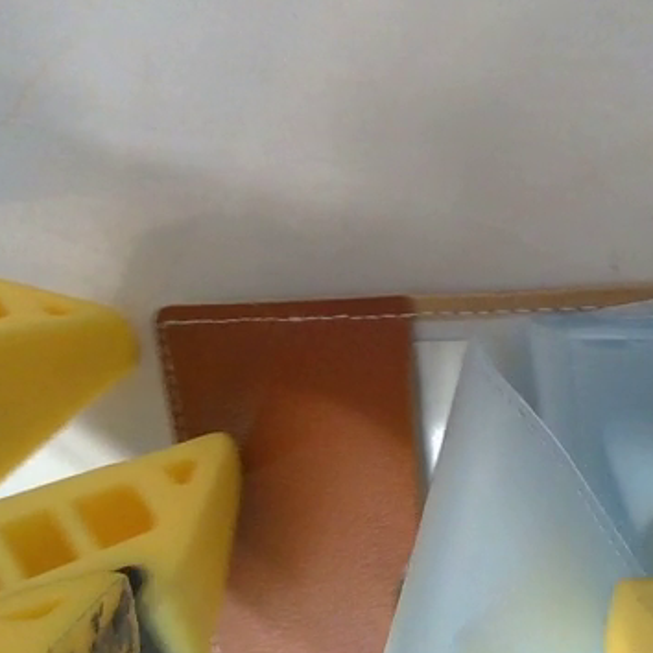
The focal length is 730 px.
Q: How far in front of the tool tip does the card holder located at <318, 513> sit along the tool axis, ignoring sideways offset, in metres? No need to be exact.
A: To be level with the card holder located at <318, 513>, the gripper must still advance 0.04 meters.
Q: Tell me the sideways offset of the translucent pocket sheet located at <491, 591> relative to the end effector. [metres] No need to be exact.
A: To be in line with the translucent pocket sheet located at <491, 591>, the fingertips should slide 0.02 meters right.
Q: how much to nudge the hand left or right for the card holder located at <318, 513>
[metres] No need to be exact.
A: The lateral move that lines the hand up with the card holder located at <318, 513> is 0.01 meters left.
